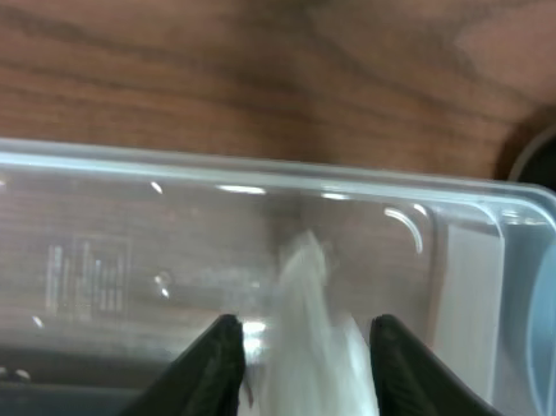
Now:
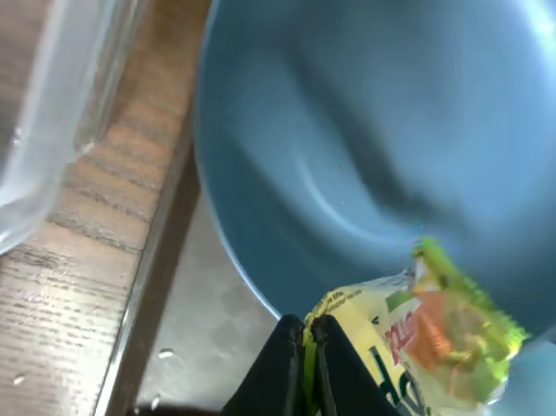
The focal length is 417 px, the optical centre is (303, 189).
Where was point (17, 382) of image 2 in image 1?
out of view
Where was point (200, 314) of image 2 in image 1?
out of view
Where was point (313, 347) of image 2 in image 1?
on the gripper
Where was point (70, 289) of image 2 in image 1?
out of view
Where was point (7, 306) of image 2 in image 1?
out of view
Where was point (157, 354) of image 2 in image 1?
out of view
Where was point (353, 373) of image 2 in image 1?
on the gripper
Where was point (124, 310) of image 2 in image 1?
out of view
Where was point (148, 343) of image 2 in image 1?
out of view
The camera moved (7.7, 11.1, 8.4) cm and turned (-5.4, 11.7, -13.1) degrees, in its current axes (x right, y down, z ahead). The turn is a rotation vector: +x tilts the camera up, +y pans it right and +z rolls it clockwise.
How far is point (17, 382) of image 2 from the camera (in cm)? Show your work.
In image 1: out of view, so can't triangulate
Estimated depth ≈ 17.3 cm
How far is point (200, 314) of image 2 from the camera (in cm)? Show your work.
In image 1: out of view, so can't triangulate
Estimated depth ≈ 18.8 cm
